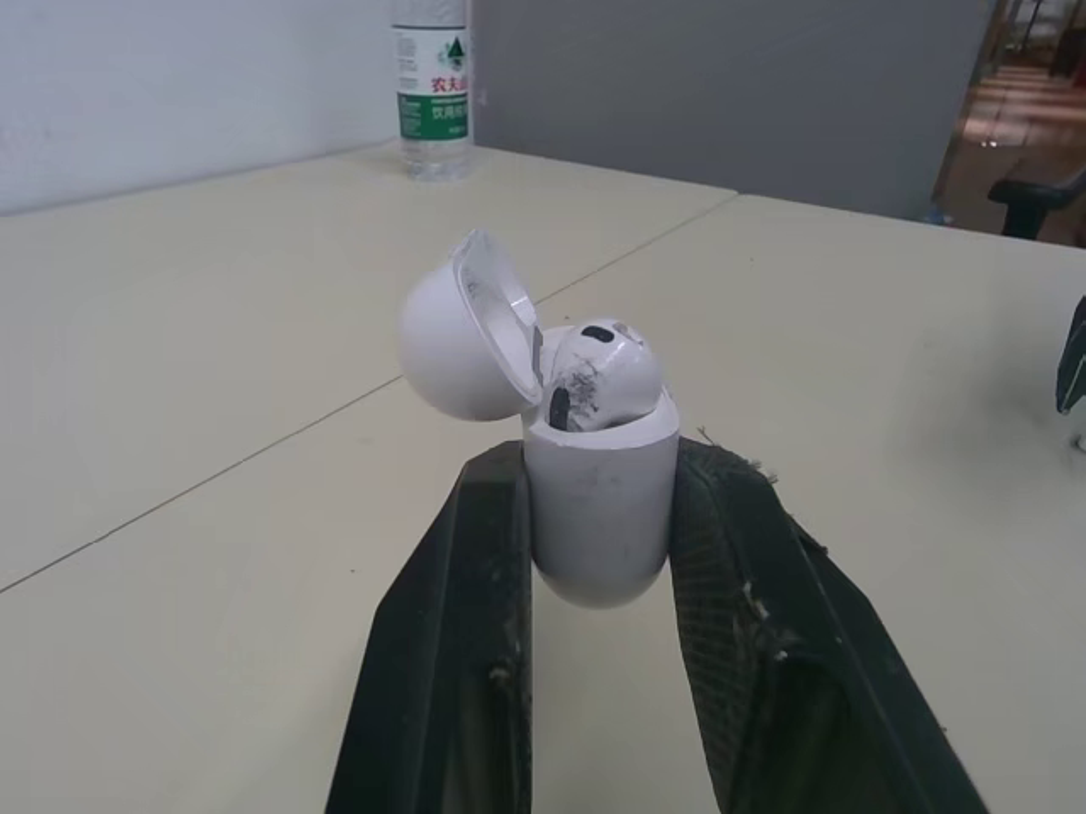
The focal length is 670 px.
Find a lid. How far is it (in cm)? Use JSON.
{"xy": [469, 326], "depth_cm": 7.3}
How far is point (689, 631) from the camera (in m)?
0.08
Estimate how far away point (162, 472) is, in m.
0.23
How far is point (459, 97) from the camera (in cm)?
59.0
